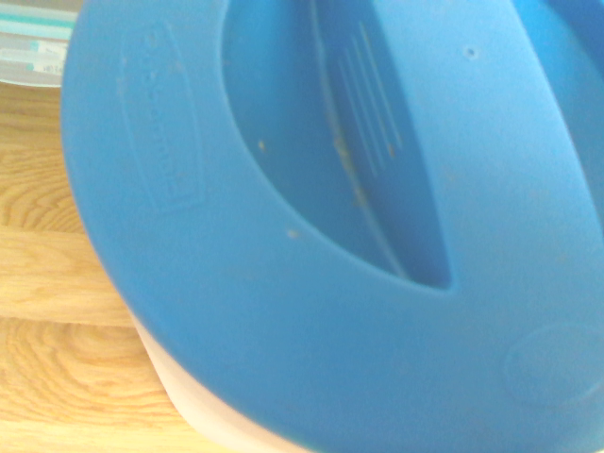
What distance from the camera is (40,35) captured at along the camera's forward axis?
30.4 centimetres

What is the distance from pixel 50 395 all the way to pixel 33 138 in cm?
14.9

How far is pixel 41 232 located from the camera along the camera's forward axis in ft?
1.06

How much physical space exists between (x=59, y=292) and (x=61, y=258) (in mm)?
19

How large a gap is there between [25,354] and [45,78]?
0.15 metres

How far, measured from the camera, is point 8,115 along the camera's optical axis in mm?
343

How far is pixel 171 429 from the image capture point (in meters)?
0.30

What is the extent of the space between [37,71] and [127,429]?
19.4 cm

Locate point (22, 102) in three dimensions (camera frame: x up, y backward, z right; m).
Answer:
(0.072, -0.348, -0.169)

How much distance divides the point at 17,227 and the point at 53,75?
8.6 cm

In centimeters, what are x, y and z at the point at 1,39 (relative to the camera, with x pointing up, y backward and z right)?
(9.4, -29.6, -15.5)

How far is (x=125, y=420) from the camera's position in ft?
0.97

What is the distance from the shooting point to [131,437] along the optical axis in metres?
0.29

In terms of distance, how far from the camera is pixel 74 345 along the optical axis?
0.30 metres

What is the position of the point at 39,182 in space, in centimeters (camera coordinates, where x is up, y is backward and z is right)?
(2.2, -33.2, -15.2)

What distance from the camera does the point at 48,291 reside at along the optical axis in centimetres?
31.2

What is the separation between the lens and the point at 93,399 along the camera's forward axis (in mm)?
298

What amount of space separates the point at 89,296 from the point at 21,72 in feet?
0.41
